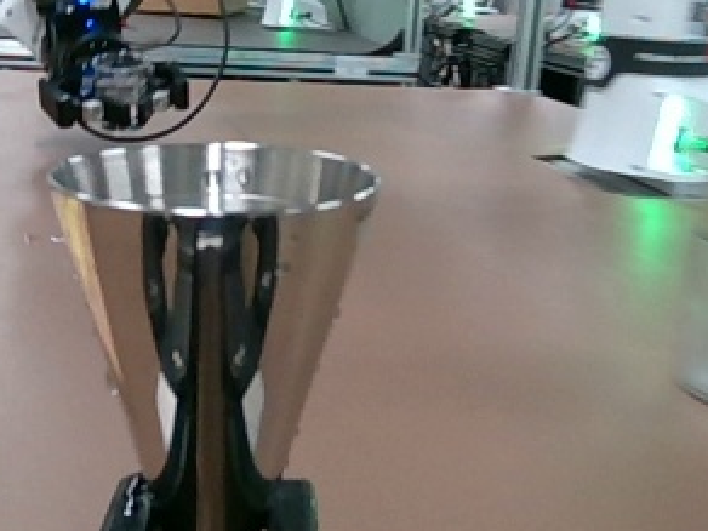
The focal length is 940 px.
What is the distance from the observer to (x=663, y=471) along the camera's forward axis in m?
0.43

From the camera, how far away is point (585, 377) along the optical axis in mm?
518

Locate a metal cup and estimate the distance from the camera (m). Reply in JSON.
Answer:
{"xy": [209, 289], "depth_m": 0.115}

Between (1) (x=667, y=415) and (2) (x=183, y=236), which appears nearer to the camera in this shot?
(2) (x=183, y=236)

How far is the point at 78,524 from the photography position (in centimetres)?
34.6

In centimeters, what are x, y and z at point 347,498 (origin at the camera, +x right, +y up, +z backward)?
(-0.3, -9.1, -38.2)

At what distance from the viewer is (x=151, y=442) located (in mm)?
129

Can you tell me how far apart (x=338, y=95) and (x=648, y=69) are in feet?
2.08

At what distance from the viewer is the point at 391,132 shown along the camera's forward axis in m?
1.20

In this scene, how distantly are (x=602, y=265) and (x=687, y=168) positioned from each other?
316mm

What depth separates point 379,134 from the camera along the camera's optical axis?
1195mm

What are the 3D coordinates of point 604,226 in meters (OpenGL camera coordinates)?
(0.215, 0.035, -0.835)

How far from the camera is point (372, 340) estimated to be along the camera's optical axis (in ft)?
1.78

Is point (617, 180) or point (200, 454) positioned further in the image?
point (617, 180)

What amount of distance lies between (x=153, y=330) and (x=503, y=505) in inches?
11.72

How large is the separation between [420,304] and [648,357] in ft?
0.45

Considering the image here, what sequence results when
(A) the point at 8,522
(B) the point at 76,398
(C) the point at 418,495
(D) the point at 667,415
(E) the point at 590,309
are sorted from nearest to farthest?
1. (A) the point at 8,522
2. (C) the point at 418,495
3. (B) the point at 76,398
4. (D) the point at 667,415
5. (E) the point at 590,309

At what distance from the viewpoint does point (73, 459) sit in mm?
387
